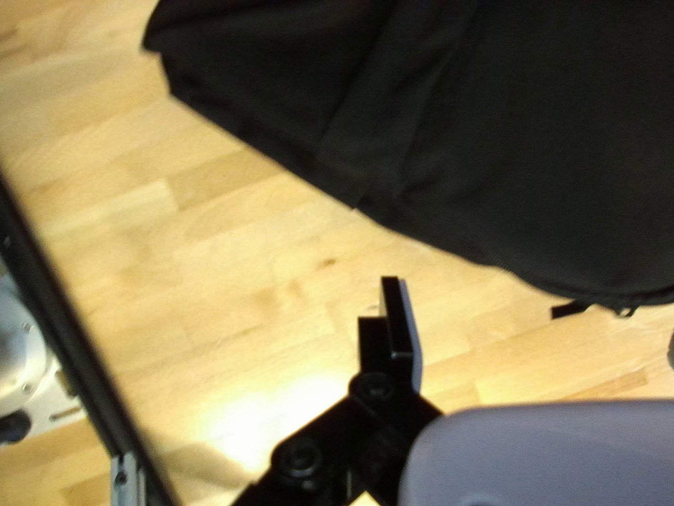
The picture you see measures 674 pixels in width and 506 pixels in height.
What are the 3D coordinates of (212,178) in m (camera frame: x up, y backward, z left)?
(0.059, -0.395, 0.099)

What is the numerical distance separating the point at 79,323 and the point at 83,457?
0.127 metres

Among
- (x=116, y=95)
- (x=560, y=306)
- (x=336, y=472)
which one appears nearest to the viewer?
(x=336, y=472)

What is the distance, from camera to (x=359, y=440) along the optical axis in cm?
9.9

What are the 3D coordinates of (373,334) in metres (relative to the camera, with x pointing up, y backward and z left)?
(-0.021, -0.129, -0.010)

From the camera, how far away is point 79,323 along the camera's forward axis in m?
0.418

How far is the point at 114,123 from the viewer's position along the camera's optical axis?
0.386 meters

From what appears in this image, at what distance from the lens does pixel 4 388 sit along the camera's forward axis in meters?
0.402

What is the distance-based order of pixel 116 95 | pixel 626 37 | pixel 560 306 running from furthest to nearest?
1. pixel 560 306
2. pixel 116 95
3. pixel 626 37

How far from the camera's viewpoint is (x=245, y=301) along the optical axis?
41.5cm

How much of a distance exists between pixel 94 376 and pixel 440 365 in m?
0.295

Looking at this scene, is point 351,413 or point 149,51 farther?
point 149,51

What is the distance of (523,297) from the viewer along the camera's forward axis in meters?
0.414

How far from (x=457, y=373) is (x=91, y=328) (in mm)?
316

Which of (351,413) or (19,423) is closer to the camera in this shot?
(351,413)

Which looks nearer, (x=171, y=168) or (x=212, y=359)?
(x=171, y=168)

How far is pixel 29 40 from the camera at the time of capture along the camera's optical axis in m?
0.374

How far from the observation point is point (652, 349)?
16.68 inches

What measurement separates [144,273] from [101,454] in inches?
6.87

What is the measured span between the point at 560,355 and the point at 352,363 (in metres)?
0.182

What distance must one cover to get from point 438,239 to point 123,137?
260mm

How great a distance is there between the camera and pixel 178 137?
1.273 feet

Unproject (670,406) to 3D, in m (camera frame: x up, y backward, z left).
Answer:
(-0.025, -0.079, -0.055)
